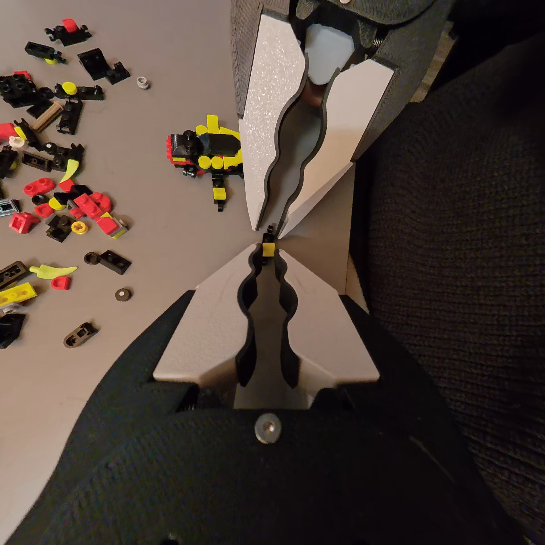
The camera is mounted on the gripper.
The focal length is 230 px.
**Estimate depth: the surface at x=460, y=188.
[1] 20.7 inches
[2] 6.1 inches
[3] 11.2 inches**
2

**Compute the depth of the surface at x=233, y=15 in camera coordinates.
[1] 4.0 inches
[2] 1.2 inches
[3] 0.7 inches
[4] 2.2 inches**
1

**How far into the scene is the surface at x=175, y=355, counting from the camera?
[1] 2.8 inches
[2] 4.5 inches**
1

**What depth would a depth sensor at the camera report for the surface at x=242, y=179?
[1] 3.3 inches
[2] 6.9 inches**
2

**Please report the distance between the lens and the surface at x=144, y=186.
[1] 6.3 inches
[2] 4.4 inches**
1

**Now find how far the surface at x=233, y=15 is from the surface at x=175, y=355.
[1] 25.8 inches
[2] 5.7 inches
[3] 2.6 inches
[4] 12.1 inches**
2

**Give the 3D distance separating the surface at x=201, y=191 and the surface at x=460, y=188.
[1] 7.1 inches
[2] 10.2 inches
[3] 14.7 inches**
1

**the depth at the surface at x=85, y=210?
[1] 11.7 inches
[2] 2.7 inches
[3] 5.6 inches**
3

